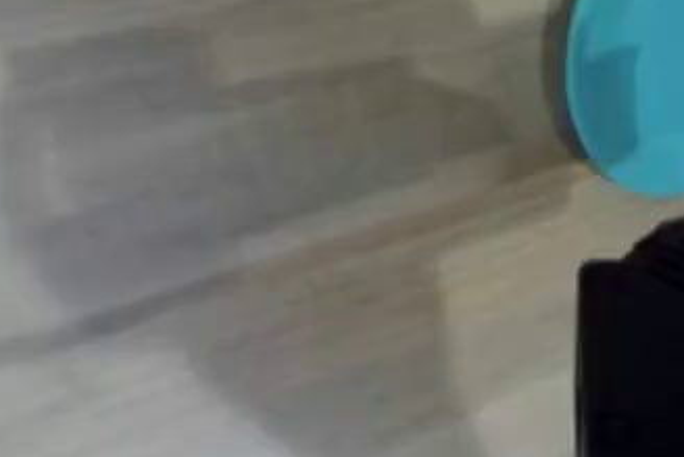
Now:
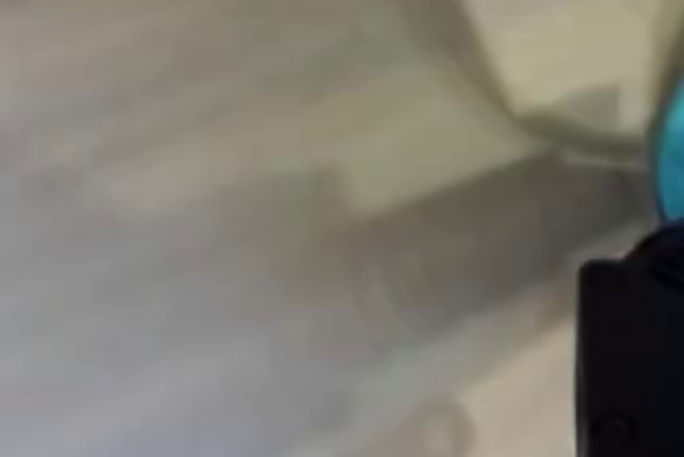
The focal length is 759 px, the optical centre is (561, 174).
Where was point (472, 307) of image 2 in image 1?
[418, 146]
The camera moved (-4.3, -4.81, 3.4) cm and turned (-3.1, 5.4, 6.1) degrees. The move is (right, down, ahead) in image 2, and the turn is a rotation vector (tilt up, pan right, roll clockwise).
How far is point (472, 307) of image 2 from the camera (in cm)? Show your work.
Match in image 1: (418, 146)
Lens distortion: small
With the camera's turn undone = (418, 146) rotated by (3.1, -5.4, -6.1) degrees = (337, 123)
Parallax in y = 123 - 307 = -184 px
Pixels from centre = 123 - 174 = -51 px
Depth = (focal length * move down - pixels from centre * move ahead) / parallax = (759 * (-4.81) - (-51) * 3.4) / (-184) = (-3650.79 - (-173.4)) / (-184) = -3477.39 / (-184) = 18.9 cm
